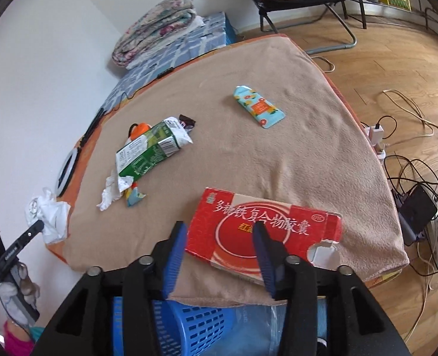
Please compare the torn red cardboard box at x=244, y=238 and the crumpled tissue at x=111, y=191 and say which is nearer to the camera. The torn red cardboard box
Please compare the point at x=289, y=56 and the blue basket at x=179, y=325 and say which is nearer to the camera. The blue basket at x=179, y=325
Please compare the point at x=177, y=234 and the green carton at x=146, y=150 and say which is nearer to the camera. The point at x=177, y=234
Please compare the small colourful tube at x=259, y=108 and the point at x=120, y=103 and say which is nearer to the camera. The small colourful tube at x=259, y=108
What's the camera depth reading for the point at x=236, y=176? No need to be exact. 22 centimeters
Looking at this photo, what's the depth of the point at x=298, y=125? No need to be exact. 22 centimeters
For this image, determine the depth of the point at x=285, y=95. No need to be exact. 25 centimeters
